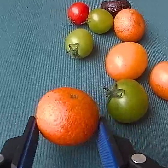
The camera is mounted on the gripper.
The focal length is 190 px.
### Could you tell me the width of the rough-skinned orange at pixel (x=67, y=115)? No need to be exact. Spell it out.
Four centimetres

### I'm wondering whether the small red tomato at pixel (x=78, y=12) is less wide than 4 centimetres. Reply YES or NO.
YES

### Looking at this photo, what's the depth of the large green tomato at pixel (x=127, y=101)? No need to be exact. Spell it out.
Fourteen centimetres

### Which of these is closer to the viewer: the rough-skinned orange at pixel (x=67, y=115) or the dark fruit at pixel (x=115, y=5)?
The rough-skinned orange

